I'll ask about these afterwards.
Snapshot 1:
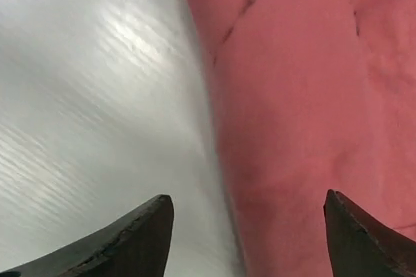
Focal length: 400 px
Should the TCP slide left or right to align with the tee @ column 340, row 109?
I'm going with right.

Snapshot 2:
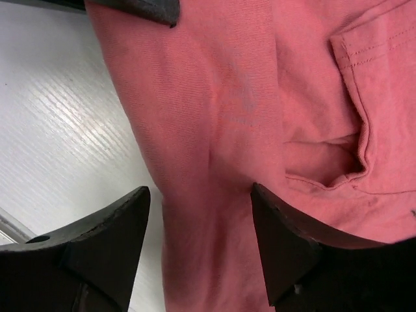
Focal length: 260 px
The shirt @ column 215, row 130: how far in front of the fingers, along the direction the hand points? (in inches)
Still 0.5in.

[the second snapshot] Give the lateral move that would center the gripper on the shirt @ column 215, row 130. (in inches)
0.3in to the right or so.

